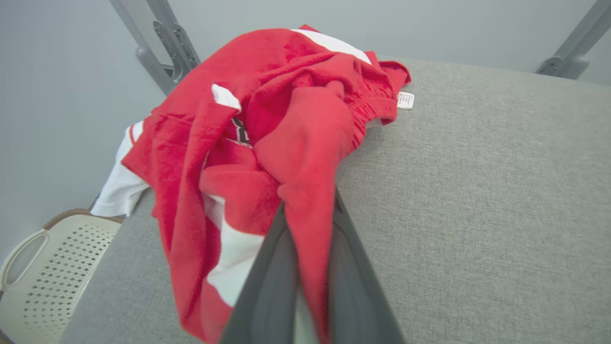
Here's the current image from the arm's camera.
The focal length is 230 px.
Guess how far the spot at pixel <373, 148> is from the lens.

0.226 meters

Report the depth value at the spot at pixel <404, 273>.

0.167 meters

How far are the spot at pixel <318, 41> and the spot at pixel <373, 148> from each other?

0.115 meters

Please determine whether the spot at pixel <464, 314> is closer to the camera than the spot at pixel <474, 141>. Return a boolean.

true

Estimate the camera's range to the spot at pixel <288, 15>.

0.577 meters

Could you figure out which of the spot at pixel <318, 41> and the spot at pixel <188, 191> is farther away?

the spot at pixel <318, 41>

